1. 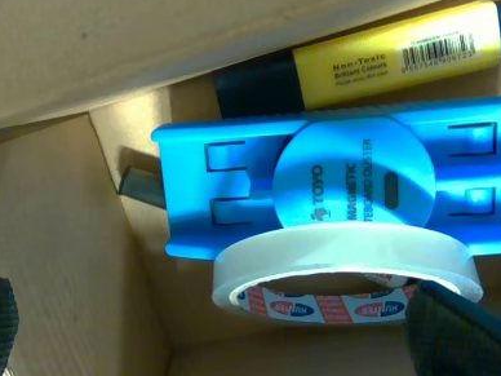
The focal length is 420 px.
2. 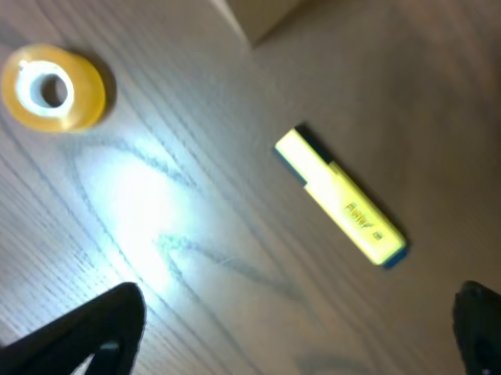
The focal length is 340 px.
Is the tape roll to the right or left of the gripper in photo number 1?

right

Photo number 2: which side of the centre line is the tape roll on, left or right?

left

